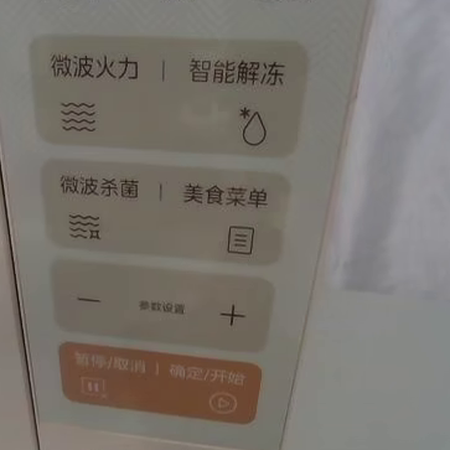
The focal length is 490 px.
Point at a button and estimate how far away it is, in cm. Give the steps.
Position in the image: (217, 311)
Endpoints: (55, 296), (269, 316)
Apparent size = √((269 - 55)² + (316 - 296)²) = 215 px
True size ≈ 5.7 cm
Depth = focal length · true size / apparent size = 490 · 5.7 / 215 = 13.0 cm
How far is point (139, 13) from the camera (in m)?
0.096
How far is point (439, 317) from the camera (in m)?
0.341
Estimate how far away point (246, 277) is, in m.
0.121
